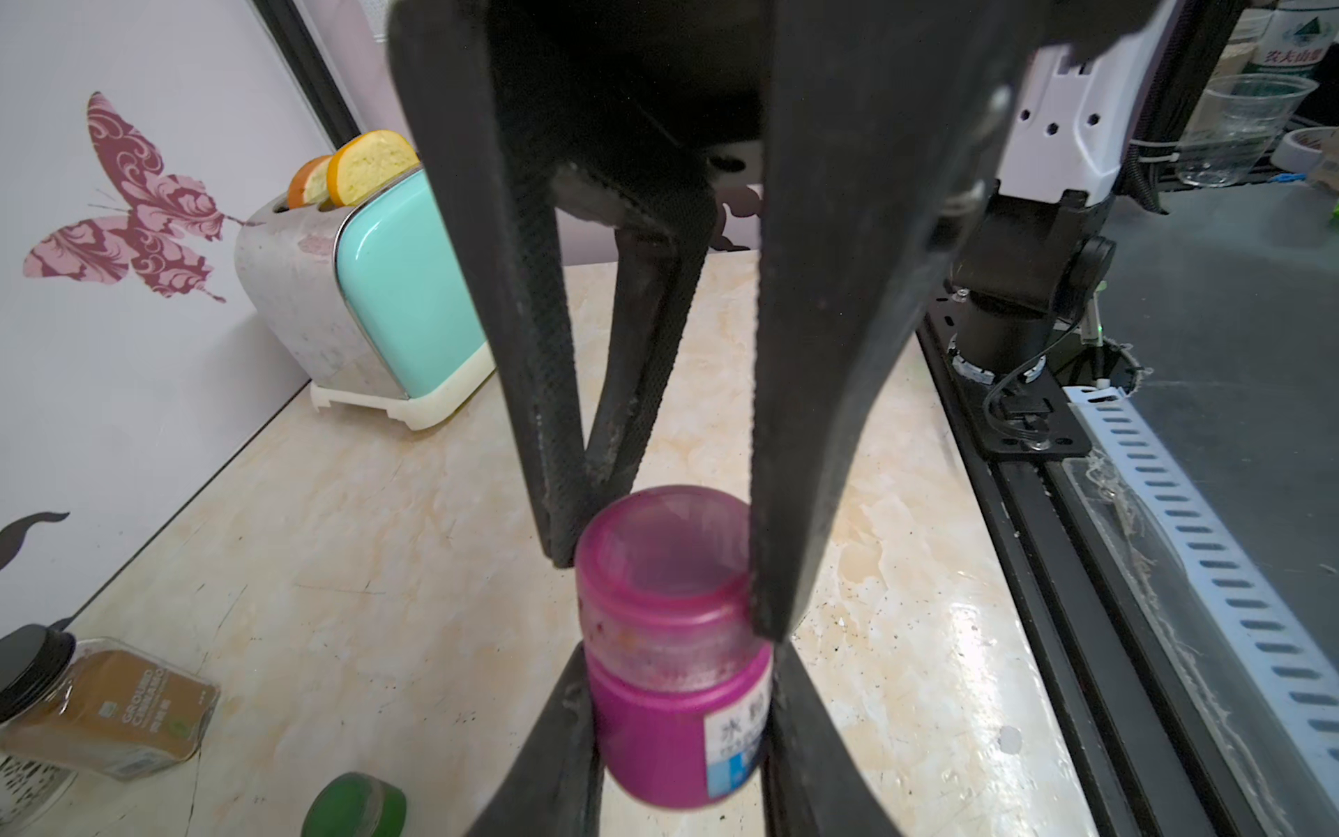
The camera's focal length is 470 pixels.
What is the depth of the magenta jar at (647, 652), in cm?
7.3
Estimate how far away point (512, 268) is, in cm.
6.5
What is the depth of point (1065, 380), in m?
0.395
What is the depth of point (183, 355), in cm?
49.6
